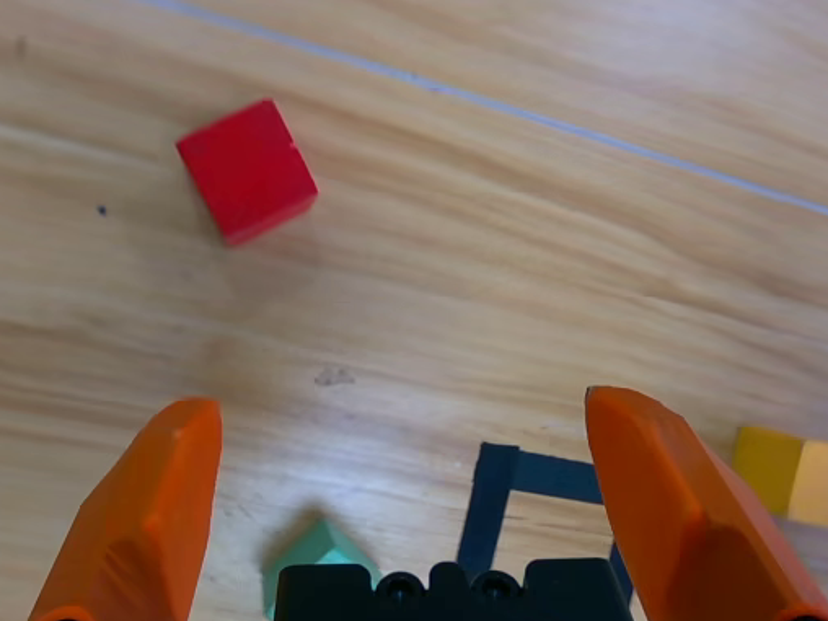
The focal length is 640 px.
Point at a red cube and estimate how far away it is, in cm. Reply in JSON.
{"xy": [245, 163], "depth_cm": 23.9}
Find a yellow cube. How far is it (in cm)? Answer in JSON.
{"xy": [807, 481], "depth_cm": 30.2}
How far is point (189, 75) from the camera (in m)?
0.269
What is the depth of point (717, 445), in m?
0.335
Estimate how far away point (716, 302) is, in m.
0.326
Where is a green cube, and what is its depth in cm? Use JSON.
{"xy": [325, 545], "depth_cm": 27.1}
